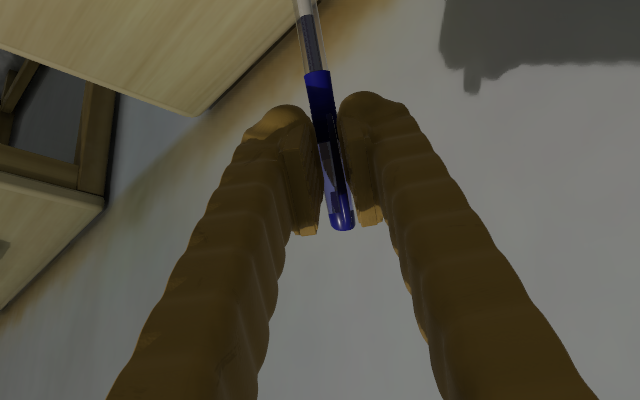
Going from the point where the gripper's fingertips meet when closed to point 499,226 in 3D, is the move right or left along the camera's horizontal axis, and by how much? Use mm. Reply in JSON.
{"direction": "right", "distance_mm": 87}

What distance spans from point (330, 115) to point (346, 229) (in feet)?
0.147

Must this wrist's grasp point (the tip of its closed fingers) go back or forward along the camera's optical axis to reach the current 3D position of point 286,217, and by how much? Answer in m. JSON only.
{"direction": "back", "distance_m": 0.037}

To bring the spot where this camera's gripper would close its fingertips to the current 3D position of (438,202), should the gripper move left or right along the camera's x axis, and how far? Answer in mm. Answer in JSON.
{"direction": "right", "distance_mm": 25}

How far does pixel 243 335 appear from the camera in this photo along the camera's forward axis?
0.126m

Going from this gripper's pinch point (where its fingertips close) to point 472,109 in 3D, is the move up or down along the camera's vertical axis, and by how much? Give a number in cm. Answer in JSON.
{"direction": "up", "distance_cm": 3.3}

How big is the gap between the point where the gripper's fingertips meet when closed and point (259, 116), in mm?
310

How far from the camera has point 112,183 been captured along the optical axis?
811mm

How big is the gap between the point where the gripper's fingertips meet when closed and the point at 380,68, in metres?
0.198

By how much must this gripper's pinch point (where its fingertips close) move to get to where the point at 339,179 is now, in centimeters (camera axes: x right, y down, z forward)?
(0.4, 1.0, 0.0)

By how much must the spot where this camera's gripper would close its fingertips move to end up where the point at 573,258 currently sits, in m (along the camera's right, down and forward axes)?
(0.109, 0.044, 0.035)

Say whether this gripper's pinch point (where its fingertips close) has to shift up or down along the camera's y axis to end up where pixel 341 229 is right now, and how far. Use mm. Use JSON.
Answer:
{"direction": "down", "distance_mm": 30}

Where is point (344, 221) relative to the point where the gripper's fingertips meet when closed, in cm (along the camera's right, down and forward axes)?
(0.5, 2.6, 0.0)

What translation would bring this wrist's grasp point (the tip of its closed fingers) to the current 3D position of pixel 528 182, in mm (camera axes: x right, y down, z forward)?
(99, 9, 64)

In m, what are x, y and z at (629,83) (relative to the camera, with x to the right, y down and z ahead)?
(0.138, -0.052, 0.269)

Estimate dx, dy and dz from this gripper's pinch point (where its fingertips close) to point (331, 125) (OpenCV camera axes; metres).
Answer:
(0.000, -0.011, 0.000)

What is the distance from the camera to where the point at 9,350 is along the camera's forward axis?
101.7 centimetres

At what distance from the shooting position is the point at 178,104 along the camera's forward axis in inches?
23.10
